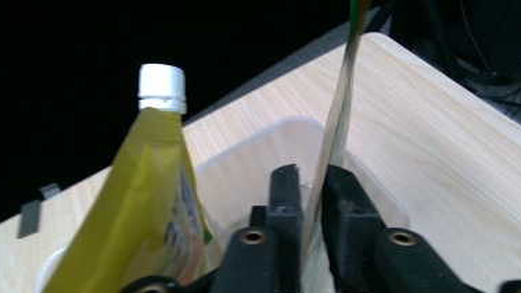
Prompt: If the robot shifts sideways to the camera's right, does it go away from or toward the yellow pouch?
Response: away from

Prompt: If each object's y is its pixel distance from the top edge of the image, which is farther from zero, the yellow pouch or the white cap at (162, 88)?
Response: the yellow pouch

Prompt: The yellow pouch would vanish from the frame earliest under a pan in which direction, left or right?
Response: right

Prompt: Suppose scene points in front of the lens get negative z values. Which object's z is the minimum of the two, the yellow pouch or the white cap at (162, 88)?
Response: the white cap

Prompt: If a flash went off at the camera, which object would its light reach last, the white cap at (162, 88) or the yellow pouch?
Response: the white cap

